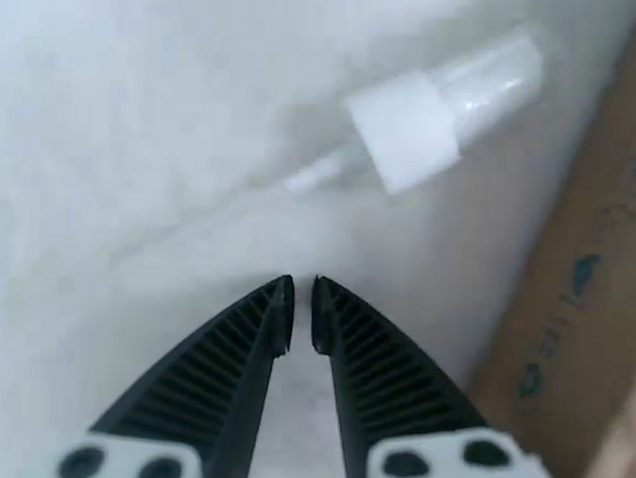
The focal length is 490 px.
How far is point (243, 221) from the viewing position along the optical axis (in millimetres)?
149

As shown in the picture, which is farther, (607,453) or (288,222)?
(288,222)

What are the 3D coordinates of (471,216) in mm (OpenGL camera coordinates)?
(46, 7, -147)

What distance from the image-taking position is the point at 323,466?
0.538ft

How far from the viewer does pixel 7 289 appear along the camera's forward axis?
0.155m

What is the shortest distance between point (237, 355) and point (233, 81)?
0.262ft

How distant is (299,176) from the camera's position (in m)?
0.146

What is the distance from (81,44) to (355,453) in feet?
0.432

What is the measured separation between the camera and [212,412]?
89 mm

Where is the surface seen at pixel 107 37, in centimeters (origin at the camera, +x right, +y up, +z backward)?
(-6.0, 5.7, -14.1)

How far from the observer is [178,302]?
0.155 m

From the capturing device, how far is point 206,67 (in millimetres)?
141

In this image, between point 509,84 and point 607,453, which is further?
point 509,84

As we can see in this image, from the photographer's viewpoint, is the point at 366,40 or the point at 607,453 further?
the point at 366,40

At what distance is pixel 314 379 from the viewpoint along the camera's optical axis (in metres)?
0.158

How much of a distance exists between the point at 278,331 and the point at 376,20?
0.090 metres

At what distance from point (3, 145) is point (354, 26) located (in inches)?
4.29
